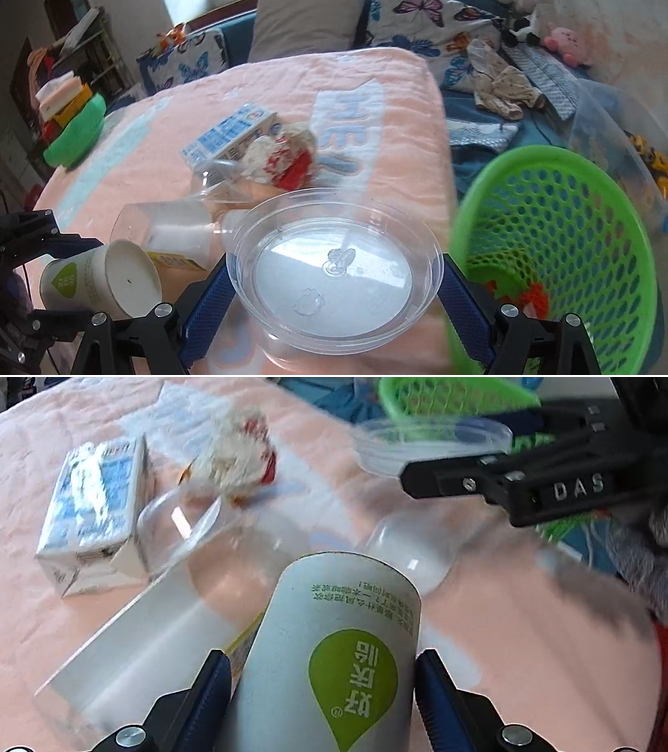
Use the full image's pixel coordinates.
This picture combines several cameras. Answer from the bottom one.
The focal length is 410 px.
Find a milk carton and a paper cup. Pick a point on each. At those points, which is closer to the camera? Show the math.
Milk carton: at (96, 515), depth ≈ 21.3 cm
Paper cup: at (327, 694), depth ≈ 9.5 cm
Compare the depths: 9.5 < 21.3
Closer: paper cup
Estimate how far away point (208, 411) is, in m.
0.36
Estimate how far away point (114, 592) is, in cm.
22.9
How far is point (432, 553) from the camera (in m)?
0.26
